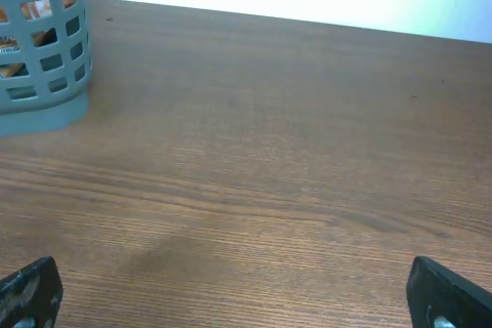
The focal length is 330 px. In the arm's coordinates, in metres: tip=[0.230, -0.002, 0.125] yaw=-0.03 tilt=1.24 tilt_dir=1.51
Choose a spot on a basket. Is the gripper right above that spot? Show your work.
Basket: at (34, 101)
Where the gripper would land: below the image
Error right in the image ≈ -0.175 m
Error up in the image ≈ 0.199 m
Image right, in the arm's axes = (cos(yaw), sin(yaw)) = (cos(-0.03), sin(-0.03)) = (1.000, -0.030)
Image up, in the arm's axes = (-sin(yaw), cos(yaw)) = (0.030, 1.000)
Move = error right * image right + error up * image up = -0.175 * (1.000, -0.030) + 0.199 * (0.030, 1.000) = (-0.169, 0.204) m
Goal = tip + move = (0.230, -0.002) + (-0.169, 0.204) = (0.061, 0.202) m
Length of the move = sqrt((-0.169)^2 + 0.204^2) = 0.265 m
Lined up (within 0.02 m)? 0.265 >= 0.02, so no
